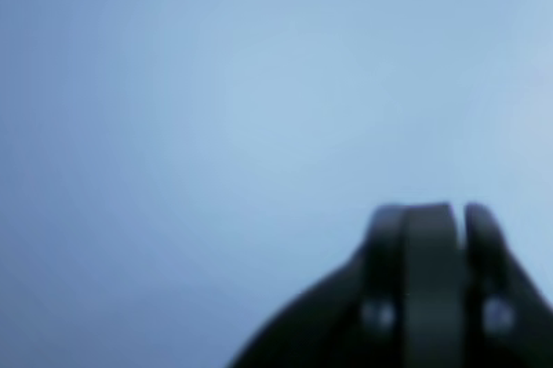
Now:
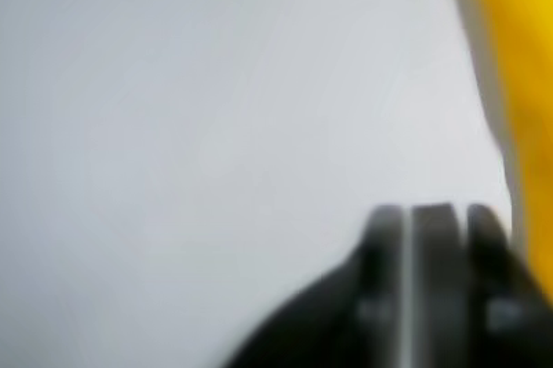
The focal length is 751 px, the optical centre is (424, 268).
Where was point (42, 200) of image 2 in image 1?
[367, 77]
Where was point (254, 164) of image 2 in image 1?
out of view
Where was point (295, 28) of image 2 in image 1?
out of view
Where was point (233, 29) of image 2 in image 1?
out of view
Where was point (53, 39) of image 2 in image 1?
out of view
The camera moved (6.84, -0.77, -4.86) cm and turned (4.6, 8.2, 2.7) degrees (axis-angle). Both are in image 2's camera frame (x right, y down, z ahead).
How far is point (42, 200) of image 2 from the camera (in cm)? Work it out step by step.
In image 1: (367, 77)
Lens distortion: small
Without the rotation = (367, 77) rotated by (-4.6, -8.2, -2.7) degrees = (251, 142)
Parallax in x = 251 − 42 = 209 px
Pixels from centre = 251 − 424 = -173 px
Depth = (focal length × move right − pixels from centre × move ahead) / parallax = (751 × 6.84 − (-173) × (-4.86)) / 209 = (5136.84 − 840.78) / 209 = 4296.06 / 209 = 20.6 cm
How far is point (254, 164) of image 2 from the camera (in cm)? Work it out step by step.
In image 1: out of view, so can't triangulate
Depth ≈ 20.4 cm
